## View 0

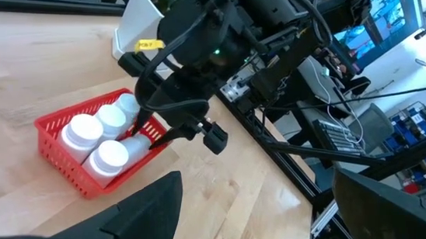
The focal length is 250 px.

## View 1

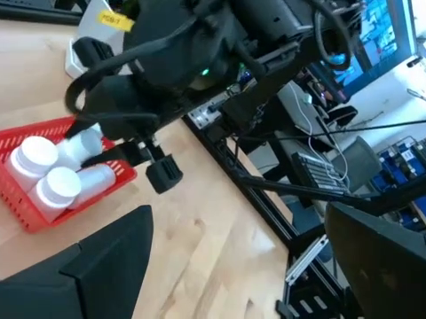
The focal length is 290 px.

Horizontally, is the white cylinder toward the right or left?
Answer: Left
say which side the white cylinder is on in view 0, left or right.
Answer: Left
